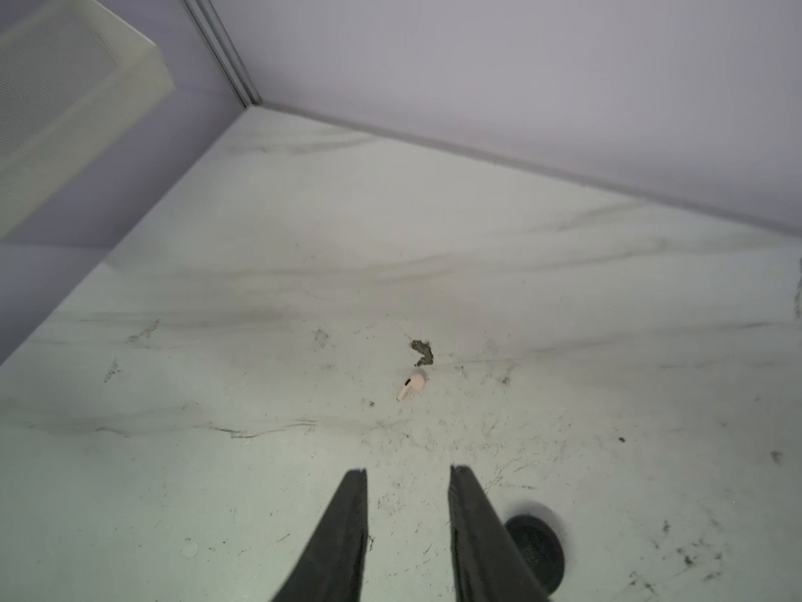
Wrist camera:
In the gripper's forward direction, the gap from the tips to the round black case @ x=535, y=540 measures 91 millimetres.
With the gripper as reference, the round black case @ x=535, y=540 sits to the right.
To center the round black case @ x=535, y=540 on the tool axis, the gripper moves 99 millimetres to the right and 185 millimetres down.
